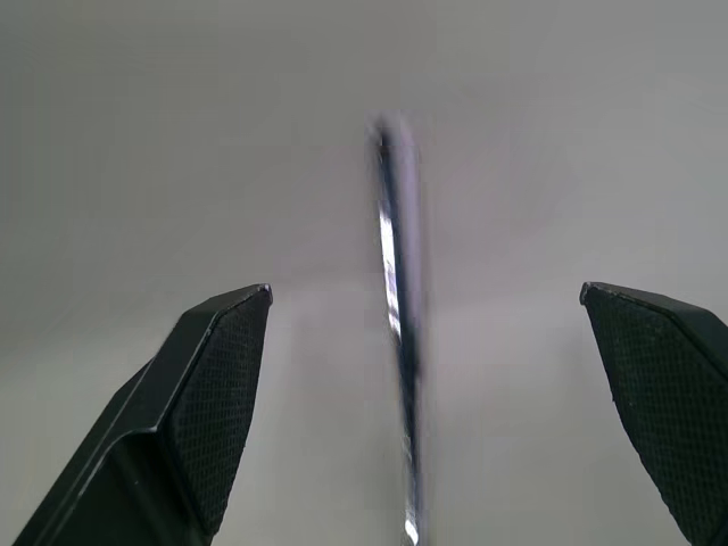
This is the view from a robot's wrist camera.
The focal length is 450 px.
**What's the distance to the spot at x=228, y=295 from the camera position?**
9.0 centimeters

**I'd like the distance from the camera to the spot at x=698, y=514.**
6.6 centimeters

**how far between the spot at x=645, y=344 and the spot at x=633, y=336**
0.4 centimeters

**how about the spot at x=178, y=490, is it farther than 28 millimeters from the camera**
yes

